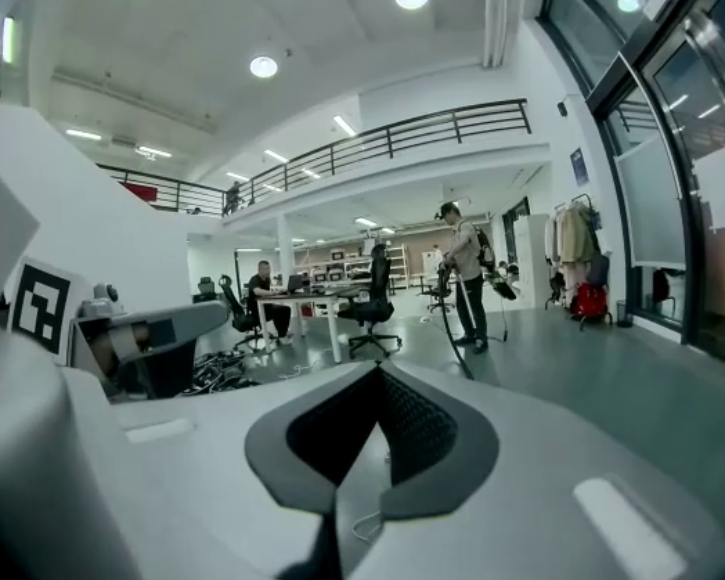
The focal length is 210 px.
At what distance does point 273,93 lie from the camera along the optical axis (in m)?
3.519

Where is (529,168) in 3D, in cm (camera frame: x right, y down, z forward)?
(279.7, -198.8, 248.8)

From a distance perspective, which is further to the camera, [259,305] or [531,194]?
[531,194]

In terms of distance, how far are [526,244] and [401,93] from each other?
374.6cm

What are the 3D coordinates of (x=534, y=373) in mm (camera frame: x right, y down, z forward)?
(1315, 699, 1293)

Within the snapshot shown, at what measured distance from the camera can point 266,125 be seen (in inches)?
163.04

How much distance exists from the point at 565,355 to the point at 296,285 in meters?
2.881

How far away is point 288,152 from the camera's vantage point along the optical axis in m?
6.245

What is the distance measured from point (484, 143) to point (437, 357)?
3.053m

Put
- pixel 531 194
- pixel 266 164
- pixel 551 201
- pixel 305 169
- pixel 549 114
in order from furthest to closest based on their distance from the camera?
pixel 266 164 > pixel 305 169 > pixel 531 194 > pixel 551 201 > pixel 549 114

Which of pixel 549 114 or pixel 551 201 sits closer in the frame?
pixel 549 114

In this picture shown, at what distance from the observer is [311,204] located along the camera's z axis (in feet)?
12.647

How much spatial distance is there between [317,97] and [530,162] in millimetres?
4471

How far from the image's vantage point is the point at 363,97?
329.0 cm

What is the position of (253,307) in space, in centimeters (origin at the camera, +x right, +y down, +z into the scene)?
(-152.8, 27.7, 282.7)

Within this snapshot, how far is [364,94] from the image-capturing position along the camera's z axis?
3264 millimetres

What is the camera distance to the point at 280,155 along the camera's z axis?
6230 millimetres

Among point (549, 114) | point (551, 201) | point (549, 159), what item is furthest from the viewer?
point (551, 201)

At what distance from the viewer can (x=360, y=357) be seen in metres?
2.210

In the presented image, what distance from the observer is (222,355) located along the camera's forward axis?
2.179m

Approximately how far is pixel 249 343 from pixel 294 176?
362.1 centimetres

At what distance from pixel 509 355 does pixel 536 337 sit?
53.1cm

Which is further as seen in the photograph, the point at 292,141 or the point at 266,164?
the point at 266,164
